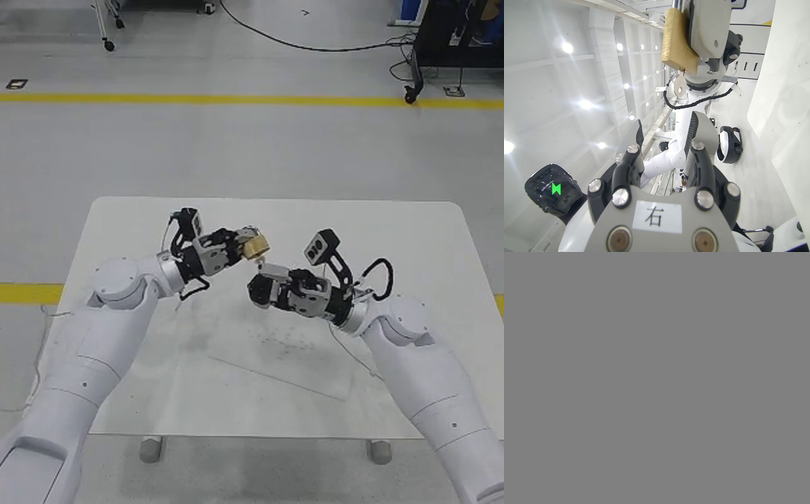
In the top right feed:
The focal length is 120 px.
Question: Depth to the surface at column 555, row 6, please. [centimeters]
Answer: approx. 318.6 centimeters

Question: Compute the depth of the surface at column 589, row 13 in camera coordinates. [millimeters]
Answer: approx. 4118 millimeters

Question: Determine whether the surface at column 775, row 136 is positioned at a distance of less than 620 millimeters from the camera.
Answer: yes

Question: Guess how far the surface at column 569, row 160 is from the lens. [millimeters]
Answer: approx. 4451 millimeters

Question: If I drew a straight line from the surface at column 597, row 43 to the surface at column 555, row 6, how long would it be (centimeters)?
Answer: approx. 167.6 centimeters

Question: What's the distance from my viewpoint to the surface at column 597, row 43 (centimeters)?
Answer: approx. 447.3 centimeters

